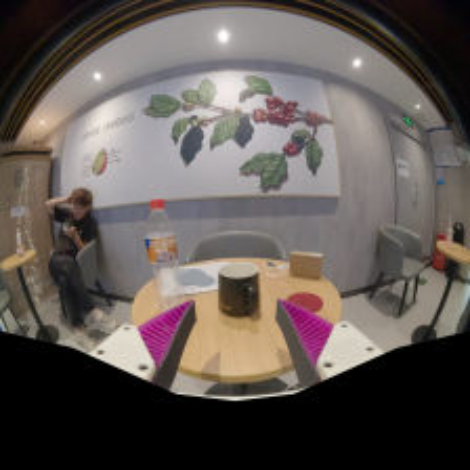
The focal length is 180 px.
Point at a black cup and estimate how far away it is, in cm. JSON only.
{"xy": [238, 282], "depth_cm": 35.0}
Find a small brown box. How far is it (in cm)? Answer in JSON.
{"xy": [303, 263], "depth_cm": 52.7}
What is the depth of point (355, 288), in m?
1.644
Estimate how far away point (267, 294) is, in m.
0.446
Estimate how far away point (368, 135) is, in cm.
130.4
